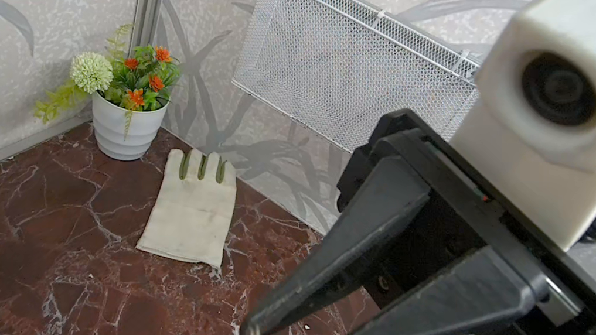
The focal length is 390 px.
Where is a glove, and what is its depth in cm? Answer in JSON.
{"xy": [191, 208], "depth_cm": 67.4}
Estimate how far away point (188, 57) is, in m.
0.816
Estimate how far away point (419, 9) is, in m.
0.609
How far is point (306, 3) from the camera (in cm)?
64.4
